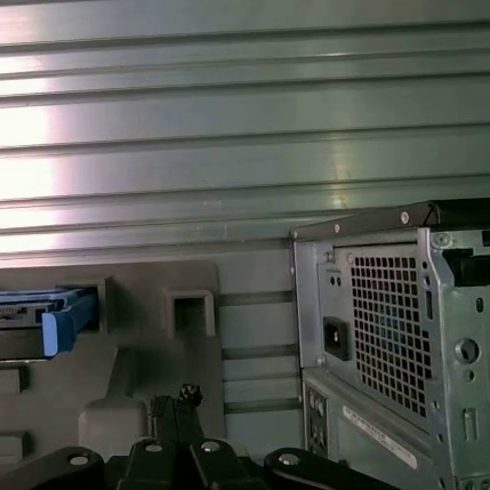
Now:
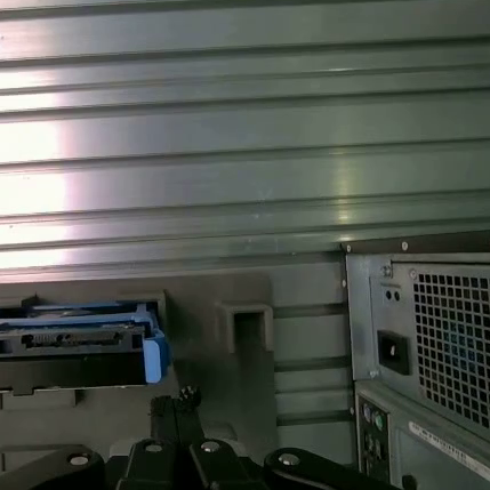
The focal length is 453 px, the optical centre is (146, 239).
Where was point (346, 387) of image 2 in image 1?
[295, 375]
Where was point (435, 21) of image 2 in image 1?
[386, 8]
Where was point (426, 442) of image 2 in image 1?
[355, 425]
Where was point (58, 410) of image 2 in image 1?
[5, 397]
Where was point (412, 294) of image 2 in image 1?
[350, 278]
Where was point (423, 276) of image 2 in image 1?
[358, 260]
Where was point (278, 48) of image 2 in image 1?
[228, 35]
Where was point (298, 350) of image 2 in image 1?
[247, 337]
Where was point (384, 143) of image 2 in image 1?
[334, 130]
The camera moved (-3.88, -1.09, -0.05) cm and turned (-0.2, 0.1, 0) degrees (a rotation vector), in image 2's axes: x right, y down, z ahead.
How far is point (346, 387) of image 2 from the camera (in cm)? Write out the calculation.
Same point in image 1: (295, 375)
Lens distortion: small
With the camera's turn undone = (295, 375) rotated by (0.2, -0.1, 0) degrees = (294, 373)
Disparity in x = 294 - 346 = -52 px
Pixels from centre = 294 - 146 = 148 px
Depth = (focal length * move right - pixels from centre * move ahead) / disparity = (453 * (-3.88) - 148 * (-0.05)) / (-52) = (-1757.64 - (-7.4)) / (-52) = -1750.24 / (-52) = 33.7 cm
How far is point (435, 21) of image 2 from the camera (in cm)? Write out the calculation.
Same point in image 1: (386, 8)
Lens distortion: small
With the camera's turn undone = (386, 8) rotated by (0.2, -0.1, 0) degrees = (385, 6)
Disparity in x = 385 - 435 = -50 px
Pixels from centre = 385 - 146 = 239 px
Depth = (focal length * move right - pixels from centre * move ahead) / disparity = (453 * (-3.88) - 239 * (-0.05)) / (-50) = (-1757.64 - (-11.95)) / (-50) = -1745.69 / (-50) = 34.9 cm
